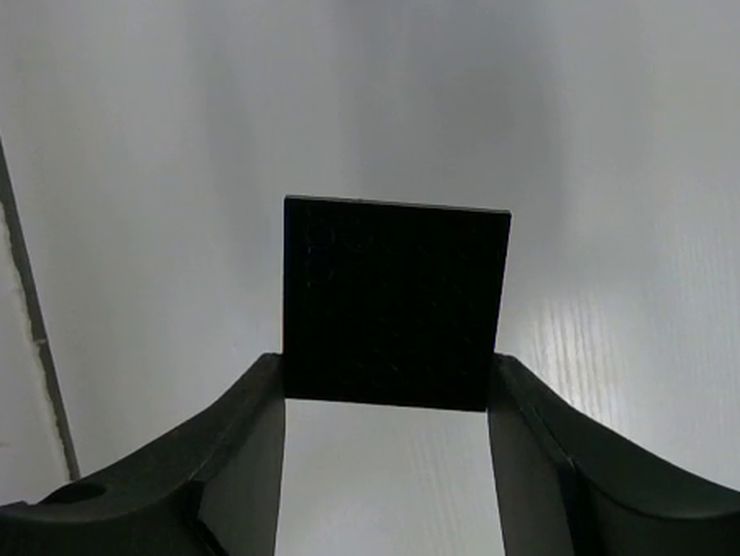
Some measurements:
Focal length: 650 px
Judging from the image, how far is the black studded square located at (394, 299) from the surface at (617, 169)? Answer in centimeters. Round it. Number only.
23
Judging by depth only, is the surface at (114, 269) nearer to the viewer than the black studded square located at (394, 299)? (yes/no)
No.
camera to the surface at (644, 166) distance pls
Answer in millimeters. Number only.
327
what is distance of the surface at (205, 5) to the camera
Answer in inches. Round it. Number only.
15
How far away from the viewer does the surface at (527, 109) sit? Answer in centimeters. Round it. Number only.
34
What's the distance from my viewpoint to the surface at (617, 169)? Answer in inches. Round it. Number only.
13
